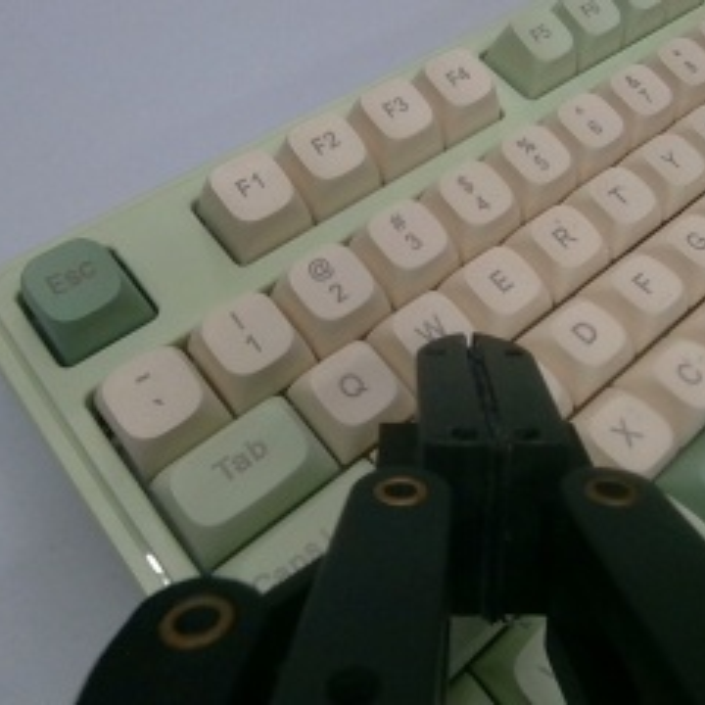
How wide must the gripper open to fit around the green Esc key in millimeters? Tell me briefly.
17 mm, roughly.
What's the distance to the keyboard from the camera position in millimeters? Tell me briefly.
Estimated at 148 mm.
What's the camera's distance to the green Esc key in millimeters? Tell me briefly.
About 113 mm.
